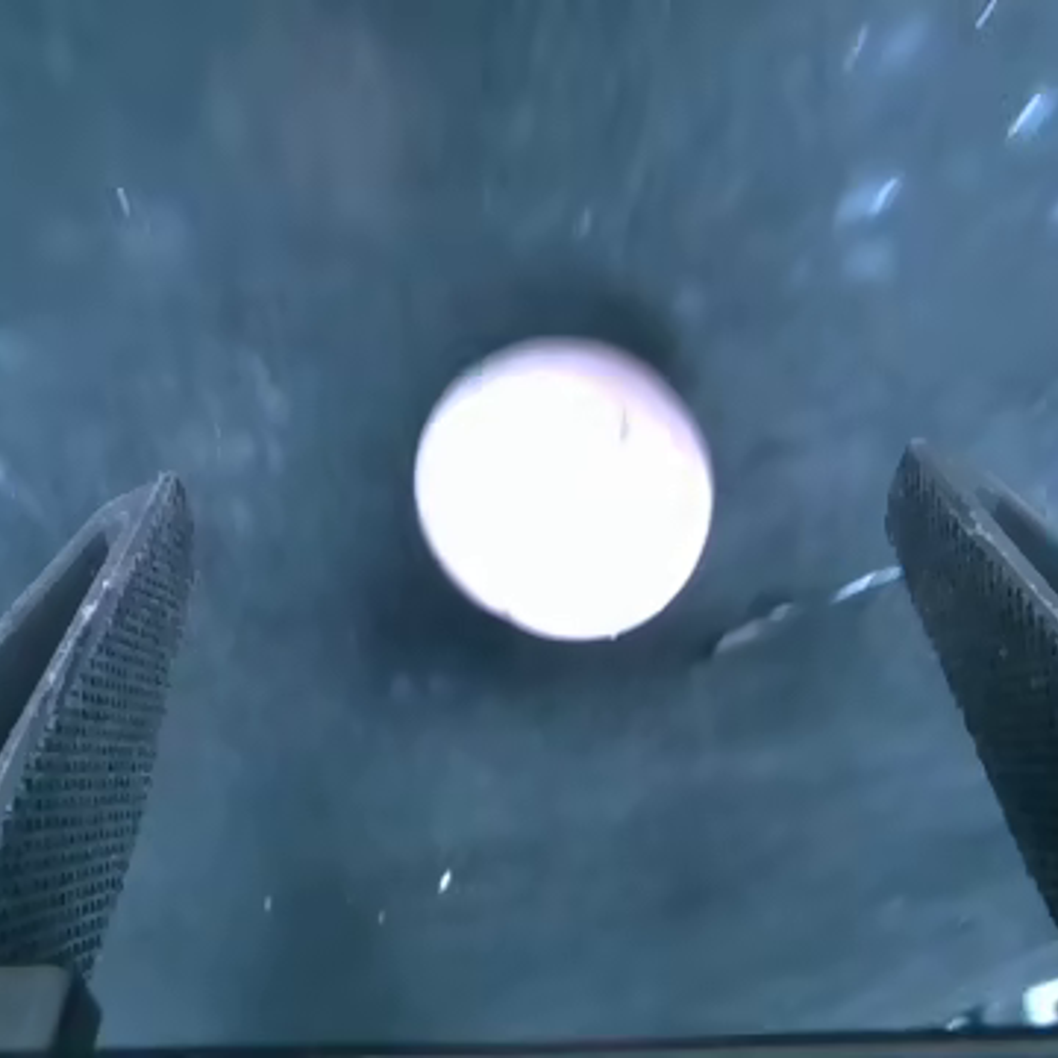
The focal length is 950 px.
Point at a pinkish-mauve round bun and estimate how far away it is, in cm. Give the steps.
Location: (562, 459)
Opposite edges: (457, 379), (673, 595)
Size in pixels = sqrt((673 - 457)^2 + (595 - 379)^2) = 305 px
Actual size ≈ 6.8 cm
Depth = focal length * actual size / size in pixels = 950 * 6.8 / 305 = 21.2 cm
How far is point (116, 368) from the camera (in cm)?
21.5
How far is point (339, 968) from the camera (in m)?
0.311
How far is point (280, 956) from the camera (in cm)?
30.3
